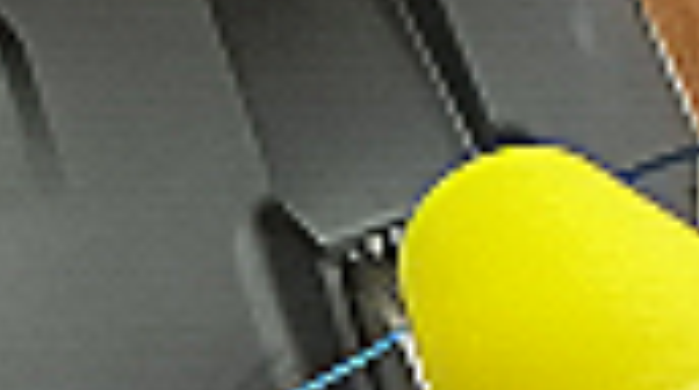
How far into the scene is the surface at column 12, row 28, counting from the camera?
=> The surface at column 12, row 28 has a depth from the camera of 40.8 cm.
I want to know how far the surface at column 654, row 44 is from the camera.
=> The range from the camera to the surface at column 654, row 44 is 69.5 cm.
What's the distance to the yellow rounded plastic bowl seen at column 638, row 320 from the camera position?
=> The distance from the camera to the yellow rounded plastic bowl seen at column 638, row 320 comes out to 11.7 cm.
